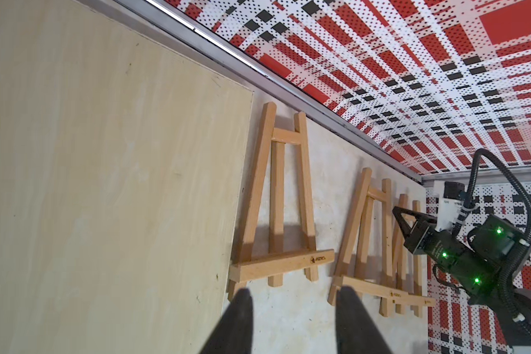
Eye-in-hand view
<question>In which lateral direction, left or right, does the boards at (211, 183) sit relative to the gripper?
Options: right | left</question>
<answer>left</answer>
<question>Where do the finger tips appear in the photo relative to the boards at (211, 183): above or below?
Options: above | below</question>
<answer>below</answer>
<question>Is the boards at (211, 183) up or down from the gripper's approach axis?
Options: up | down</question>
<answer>down</answer>
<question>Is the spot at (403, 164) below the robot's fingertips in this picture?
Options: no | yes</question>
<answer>no</answer>
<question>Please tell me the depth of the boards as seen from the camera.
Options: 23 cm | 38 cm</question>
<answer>38 cm</answer>
